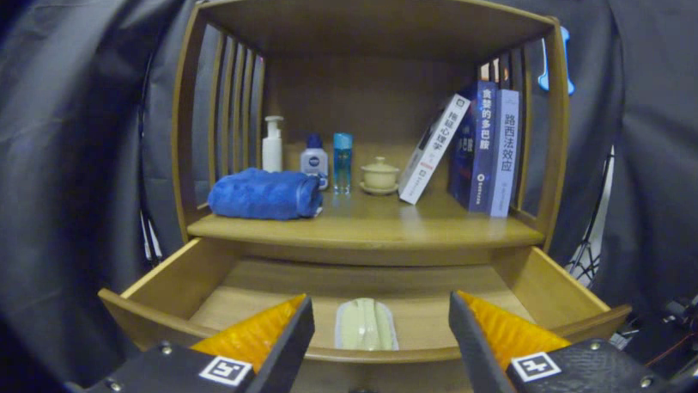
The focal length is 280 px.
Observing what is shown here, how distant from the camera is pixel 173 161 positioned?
33.2cm

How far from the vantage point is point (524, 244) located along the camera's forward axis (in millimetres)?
339

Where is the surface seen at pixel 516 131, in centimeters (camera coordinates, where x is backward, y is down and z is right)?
(-39.6, -12.5, 27.5)

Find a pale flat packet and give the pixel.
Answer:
[364,325]

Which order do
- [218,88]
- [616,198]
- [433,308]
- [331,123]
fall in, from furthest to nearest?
[616,198] > [331,123] > [218,88] > [433,308]

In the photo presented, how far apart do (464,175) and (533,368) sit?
19.44 inches

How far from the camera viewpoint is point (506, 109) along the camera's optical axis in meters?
0.392

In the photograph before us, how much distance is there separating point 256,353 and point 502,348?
93 mm

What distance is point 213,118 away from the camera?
1.355ft

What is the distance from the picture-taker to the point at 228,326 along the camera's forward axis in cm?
31.2

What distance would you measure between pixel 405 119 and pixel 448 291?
1.471 ft

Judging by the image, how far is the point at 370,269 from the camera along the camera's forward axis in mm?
478

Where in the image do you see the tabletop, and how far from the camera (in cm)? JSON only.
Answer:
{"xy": [387, 222], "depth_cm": 42.0}

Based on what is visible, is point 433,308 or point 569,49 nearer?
point 433,308

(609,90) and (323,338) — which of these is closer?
(323,338)

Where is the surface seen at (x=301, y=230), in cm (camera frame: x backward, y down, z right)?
(-38.1, 5.3, -6.6)

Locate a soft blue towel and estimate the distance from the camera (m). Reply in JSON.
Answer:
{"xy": [264, 193], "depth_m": 0.402}

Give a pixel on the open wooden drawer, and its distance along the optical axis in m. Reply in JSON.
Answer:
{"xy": [171, 287], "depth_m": 0.290}

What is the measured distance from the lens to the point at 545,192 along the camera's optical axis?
1.103ft

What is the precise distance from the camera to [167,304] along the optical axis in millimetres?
275

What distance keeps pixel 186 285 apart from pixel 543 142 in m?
0.916
